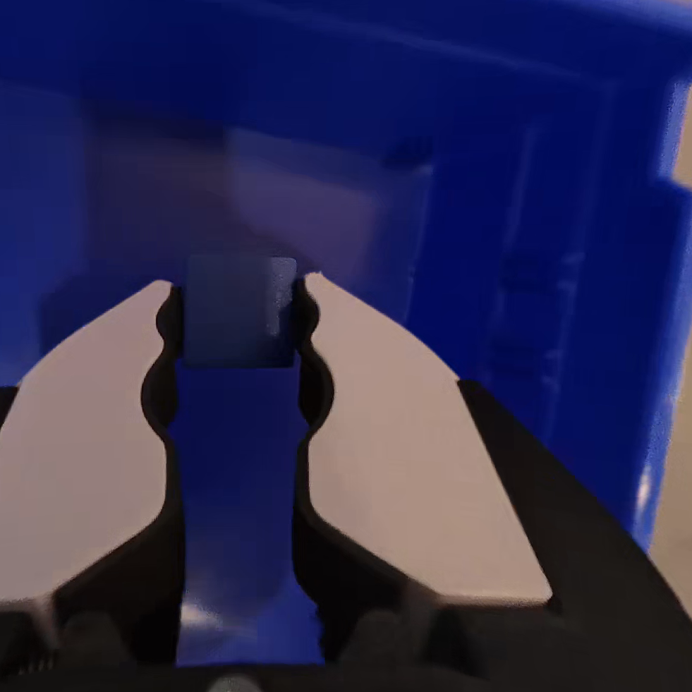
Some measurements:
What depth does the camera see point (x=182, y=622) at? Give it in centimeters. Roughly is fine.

around 21 centimetres

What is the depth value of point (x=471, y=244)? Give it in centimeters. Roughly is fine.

around 18 centimetres

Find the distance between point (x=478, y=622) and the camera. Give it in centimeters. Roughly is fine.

around 7 centimetres

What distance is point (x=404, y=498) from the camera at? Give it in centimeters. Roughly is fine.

around 8 centimetres

